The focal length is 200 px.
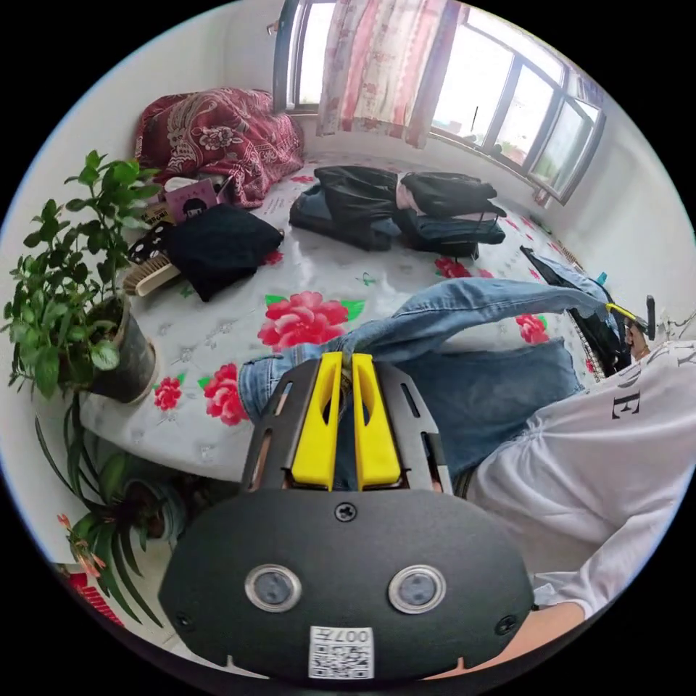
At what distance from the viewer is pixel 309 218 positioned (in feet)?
1.606

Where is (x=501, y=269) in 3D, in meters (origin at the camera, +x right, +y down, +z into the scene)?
(0.562, -0.314, 0.601)

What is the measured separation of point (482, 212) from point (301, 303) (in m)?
0.552

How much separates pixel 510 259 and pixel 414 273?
56.9 cm

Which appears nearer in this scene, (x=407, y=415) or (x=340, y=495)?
(x=340, y=495)

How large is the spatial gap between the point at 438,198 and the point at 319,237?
0.342 m

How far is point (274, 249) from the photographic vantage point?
18.05 inches

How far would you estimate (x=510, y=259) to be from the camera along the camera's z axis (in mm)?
661

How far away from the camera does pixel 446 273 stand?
20.61 inches

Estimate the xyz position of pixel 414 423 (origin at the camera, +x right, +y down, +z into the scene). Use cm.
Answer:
(2.6, 2.8, 7.8)

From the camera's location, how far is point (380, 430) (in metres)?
0.076

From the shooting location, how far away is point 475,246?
0.535 m

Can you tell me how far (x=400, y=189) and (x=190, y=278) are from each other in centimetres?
60.6

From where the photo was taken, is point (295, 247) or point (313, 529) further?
point (295, 247)

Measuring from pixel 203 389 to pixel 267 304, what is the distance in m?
0.209

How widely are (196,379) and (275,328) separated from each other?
0.178 meters

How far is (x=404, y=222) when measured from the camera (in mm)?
484

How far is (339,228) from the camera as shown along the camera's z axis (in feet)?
1.566

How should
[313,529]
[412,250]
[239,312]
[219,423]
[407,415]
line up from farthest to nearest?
1. [412,250]
2. [239,312]
3. [219,423]
4. [407,415]
5. [313,529]

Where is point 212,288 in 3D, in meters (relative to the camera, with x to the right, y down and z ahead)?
(-0.300, -0.141, 0.373)

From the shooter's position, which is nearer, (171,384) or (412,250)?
(171,384)

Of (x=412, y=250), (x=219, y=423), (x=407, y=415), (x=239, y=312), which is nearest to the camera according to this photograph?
(x=407, y=415)

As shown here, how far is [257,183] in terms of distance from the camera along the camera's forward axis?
0.546 meters
